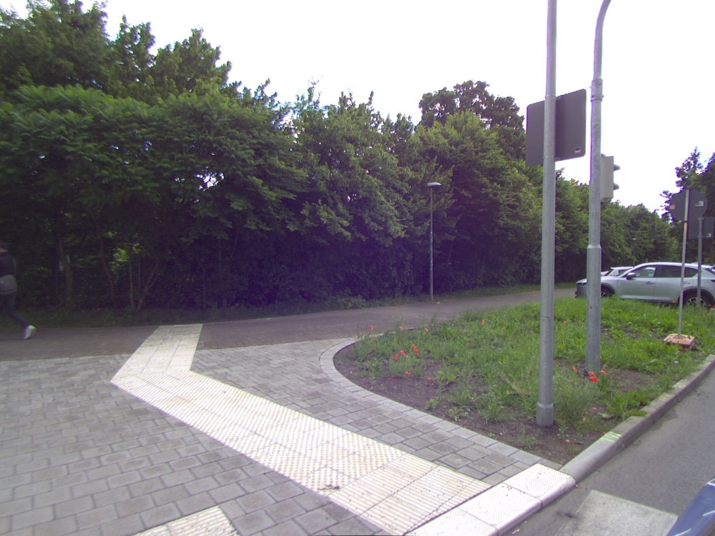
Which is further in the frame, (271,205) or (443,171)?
(443,171)

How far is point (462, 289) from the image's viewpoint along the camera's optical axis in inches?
837

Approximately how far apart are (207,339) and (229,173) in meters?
3.83

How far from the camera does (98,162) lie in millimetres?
9013

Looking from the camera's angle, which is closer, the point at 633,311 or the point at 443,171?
the point at 633,311

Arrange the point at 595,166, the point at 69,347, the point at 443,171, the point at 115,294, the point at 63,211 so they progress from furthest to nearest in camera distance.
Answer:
the point at 443,171, the point at 63,211, the point at 115,294, the point at 69,347, the point at 595,166

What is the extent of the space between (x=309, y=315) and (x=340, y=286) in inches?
180

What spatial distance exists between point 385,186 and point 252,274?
4.66 m

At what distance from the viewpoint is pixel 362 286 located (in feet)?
50.7

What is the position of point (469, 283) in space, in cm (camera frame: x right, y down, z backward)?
(579, 78, -2274)

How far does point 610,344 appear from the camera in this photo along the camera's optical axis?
7853 millimetres

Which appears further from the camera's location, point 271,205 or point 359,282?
point 359,282

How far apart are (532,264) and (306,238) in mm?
18384

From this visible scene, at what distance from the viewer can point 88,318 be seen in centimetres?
1036

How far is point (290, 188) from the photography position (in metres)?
11.2

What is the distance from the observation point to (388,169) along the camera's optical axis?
13.2m

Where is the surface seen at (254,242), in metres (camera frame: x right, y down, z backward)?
(-2.91, -0.69, -12.54)

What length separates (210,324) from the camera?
974 centimetres

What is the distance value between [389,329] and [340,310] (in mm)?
3473

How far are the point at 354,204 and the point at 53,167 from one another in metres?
7.46

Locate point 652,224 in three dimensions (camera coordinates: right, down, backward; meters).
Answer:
(30.16, -4.30, -44.78)

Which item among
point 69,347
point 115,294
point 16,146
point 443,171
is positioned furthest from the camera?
point 443,171

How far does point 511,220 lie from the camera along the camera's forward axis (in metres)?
17.9
